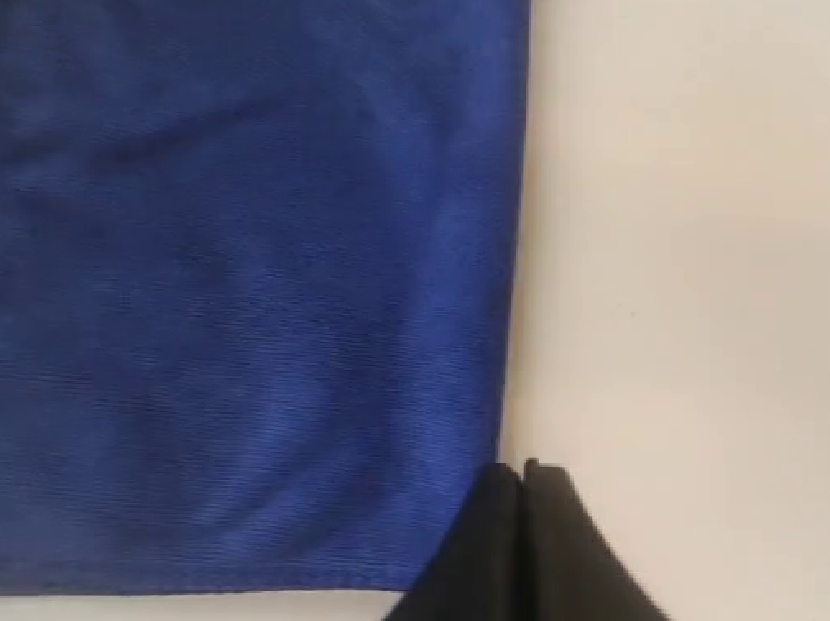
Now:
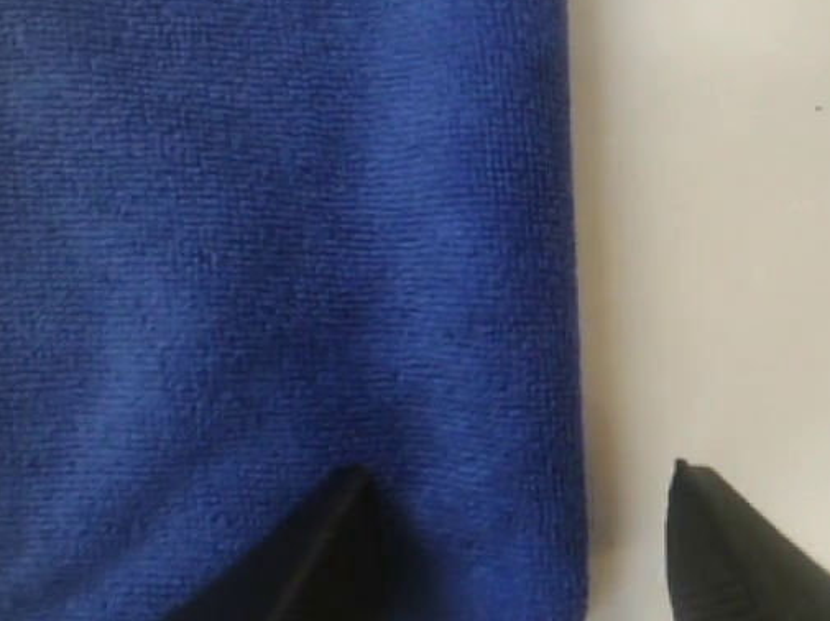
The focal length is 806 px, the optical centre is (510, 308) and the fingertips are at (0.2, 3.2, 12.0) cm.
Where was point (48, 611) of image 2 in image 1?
[216, 536]
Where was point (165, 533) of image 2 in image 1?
[281, 501]
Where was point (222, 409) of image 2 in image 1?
[320, 440]
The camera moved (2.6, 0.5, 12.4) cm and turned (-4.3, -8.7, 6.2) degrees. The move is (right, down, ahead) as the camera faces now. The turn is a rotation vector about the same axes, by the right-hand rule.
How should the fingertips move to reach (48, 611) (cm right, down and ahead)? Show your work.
Same point in image 1: (216, 536)
Lens distortion: small
Corrected for the turn = (216, 536) rotated by (4.3, 8.7, -6.2) degrees = (374, 486)
Parallax in x = 374 - 48 = 326 px
Pixels from centre = 374 - 510 = -136 px
Depth = (focal length · move right - pixels from centre · move ahead) / parallax = (806 · 2.6 - (-136) · 12.4) / 326 = (2095.6 - (-1686.4)) / 326 = 3782 / 326 = 11.6 cm
Right of the camera ≈ -6.5 cm
Down from the camera ≈ 4.3 cm
Offset = (right, down, depth) - fingertips = (-6.5, 4.3, 11.6) - (0.2, 3.2, 12.0) = (-6.7, 1.1, -0.4) cm
Between the fingers? no
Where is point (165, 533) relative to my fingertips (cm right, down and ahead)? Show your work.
Same point in image 1: (281, 501)
Lens distortion: small
Corrected for the turn = (281, 501) rotated by (4.3, 8.7, -6.2) degrees = (429, 450)
Parallax in x = 429 - 165 = 264 px
Pixels from centre = 429 - 510 = -81 px
Depth = (focal length · move right - pixels from centre · move ahead) / parallax = (806 · 2.6 - (-81) · 12.4) / 264 = (2095.6 - (-1004.4)) / 264 = 3100 / 264 = 11.7 cm
Right of the camera = (x - centre x) · depth / focal length = (165 - 510) · 11.7 / 806 = -5.0 cm
Down from the camera = (y - centre y) · depth / focal length = (533 - 308) · 11.7 / 806 = 3.3 cm
Offset = (right, down, depth) - fingertips = (-5.0, 3.3, 11.7) - (0.2, 3.2, 12.0) = (-5.2, 0.1, -0.3) cm
Between the fingers? no
